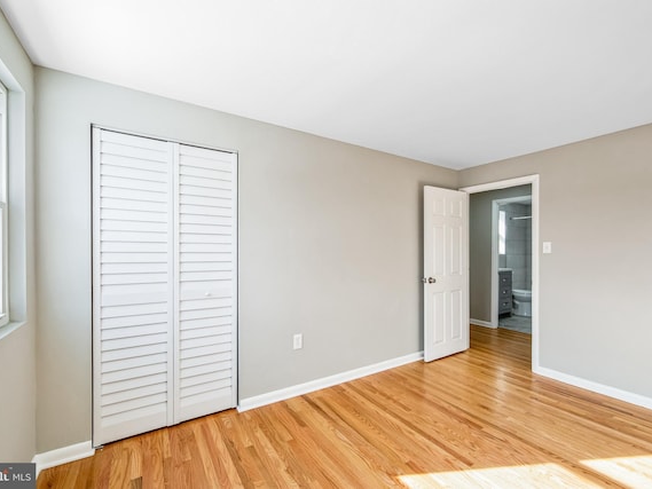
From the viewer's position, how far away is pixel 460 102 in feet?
7.15

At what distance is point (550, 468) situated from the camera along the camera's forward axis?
5.82ft

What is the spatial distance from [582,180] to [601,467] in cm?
234

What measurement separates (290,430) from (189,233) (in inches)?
61.7

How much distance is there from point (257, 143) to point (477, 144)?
7.00 ft

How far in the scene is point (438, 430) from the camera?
7.06ft

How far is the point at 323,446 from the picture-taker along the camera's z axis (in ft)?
6.47

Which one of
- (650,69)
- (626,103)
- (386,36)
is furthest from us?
(626,103)

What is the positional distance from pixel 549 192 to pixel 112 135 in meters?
3.80

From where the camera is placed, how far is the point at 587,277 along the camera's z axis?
112 inches

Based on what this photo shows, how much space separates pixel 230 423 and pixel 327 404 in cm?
76

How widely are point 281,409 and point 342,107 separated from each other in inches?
93.4

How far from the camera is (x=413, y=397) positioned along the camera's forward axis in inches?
103

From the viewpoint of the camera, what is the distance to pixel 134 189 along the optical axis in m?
1.99

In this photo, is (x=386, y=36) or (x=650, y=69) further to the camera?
(x=650, y=69)

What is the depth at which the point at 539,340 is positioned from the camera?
315 cm

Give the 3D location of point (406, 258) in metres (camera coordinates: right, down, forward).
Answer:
(0.89, 0.15, 3.43)

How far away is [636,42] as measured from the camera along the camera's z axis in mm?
1541

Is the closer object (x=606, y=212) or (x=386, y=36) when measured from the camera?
(x=386, y=36)

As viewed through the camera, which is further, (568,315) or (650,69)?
(568,315)

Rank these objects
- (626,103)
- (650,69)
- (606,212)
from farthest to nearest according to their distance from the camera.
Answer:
1. (606,212)
2. (626,103)
3. (650,69)

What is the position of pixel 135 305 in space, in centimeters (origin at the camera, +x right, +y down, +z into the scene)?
(-126, 40, 200)

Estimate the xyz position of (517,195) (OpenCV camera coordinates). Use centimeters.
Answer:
(280, -72, 452)
